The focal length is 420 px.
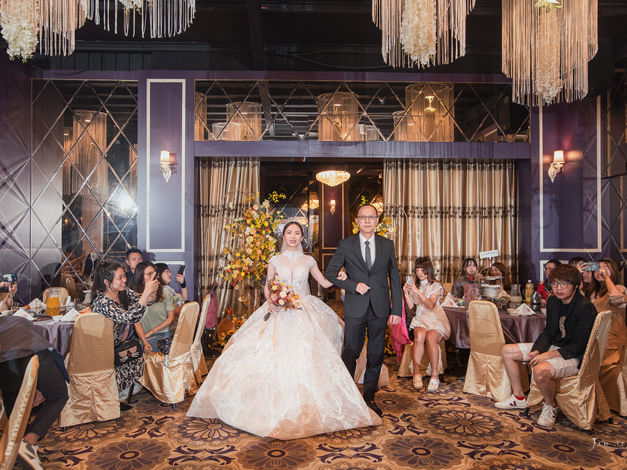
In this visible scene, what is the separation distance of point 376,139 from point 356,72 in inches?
39.5

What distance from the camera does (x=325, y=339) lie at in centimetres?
334

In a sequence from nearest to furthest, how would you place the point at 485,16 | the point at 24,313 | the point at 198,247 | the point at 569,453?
the point at 569,453 < the point at 24,313 < the point at 485,16 < the point at 198,247

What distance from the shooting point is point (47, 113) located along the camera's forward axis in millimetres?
6030

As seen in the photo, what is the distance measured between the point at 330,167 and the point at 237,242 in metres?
2.84

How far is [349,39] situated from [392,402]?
4819 millimetres

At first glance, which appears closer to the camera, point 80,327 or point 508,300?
point 80,327

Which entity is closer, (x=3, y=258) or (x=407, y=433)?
(x=407, y=433)

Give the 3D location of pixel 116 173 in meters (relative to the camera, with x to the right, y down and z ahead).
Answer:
(-2.79, -0.87, 6.04)

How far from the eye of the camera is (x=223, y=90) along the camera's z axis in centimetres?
615

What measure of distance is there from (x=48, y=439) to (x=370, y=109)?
17.4 feet

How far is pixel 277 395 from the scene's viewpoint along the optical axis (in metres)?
3.02

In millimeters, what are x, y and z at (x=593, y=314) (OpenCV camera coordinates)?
(2019, 576, 3049)

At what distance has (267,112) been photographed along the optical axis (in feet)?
20.5

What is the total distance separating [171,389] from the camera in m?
3.66

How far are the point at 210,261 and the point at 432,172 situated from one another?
3.67 meters

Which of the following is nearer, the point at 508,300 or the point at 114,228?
the point at 508,300

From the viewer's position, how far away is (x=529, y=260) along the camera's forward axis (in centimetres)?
606

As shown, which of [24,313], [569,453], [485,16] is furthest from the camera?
[485,16]

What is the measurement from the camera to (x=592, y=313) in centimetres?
304

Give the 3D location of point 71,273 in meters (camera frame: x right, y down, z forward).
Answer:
(-3.38, 0.54, 5.95)

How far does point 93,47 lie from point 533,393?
22.2 feet

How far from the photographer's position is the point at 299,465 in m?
2.64
